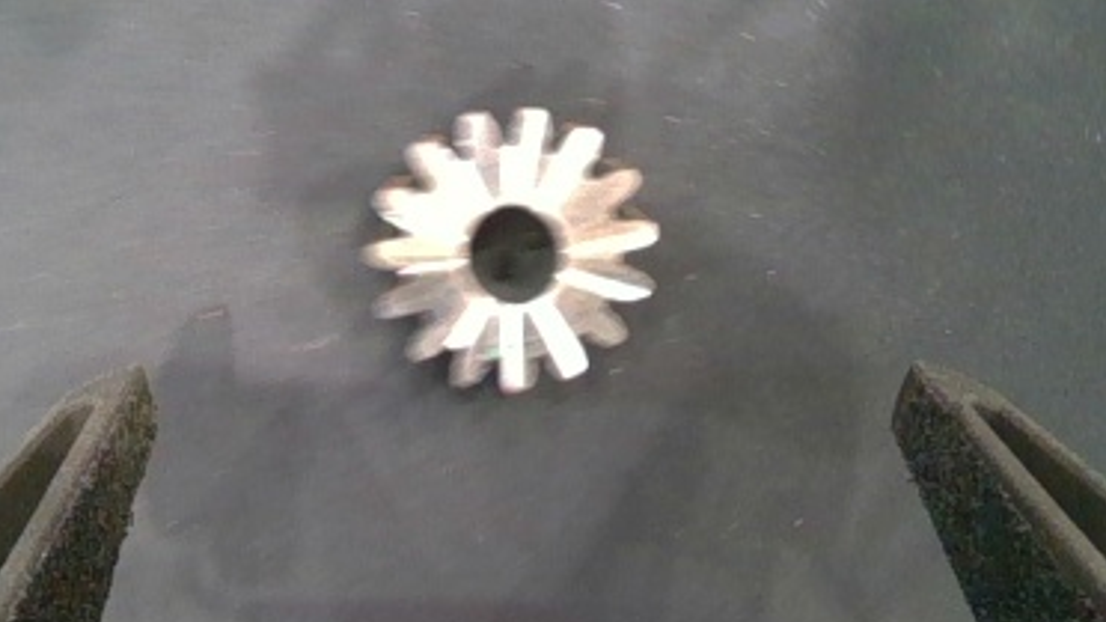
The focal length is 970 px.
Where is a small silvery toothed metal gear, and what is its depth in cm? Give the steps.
Location: (503, 257)
Edges: (499, 369), (526, 109)
Size in pixels = √((526 - 499)² + (369 - 109)²) = 261 px
Real size ≈ 4.0 cm
Distance = focal length × real size / size in pixels = 970 × 4.0 / 261 = 14.9 cm
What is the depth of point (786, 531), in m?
0.19
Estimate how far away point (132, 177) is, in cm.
17.1
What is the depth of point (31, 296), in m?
0.18
